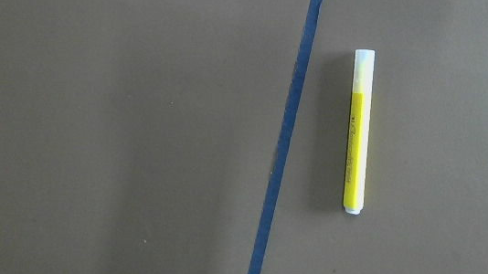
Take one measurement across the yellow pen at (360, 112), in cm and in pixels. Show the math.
Actual span: about 13.3 cm
Edge pixels: (352, 213), (365, 50)
Apparent span = sqrt((365 - 352)^2 + (213 - 50)^2) = 164 px
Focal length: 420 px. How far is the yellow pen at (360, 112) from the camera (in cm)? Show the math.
Distance = focal length * actual span / apparent span = 420 * 13.3 / 164 = 34.1 cm
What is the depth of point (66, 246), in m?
0.36
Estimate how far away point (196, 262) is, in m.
0.35
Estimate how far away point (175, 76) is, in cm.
35.8
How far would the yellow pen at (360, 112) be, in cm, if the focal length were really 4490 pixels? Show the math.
Distance = focal length * actual span / apparent span = 4490 * 13.3 / 164 = 364.1 cm
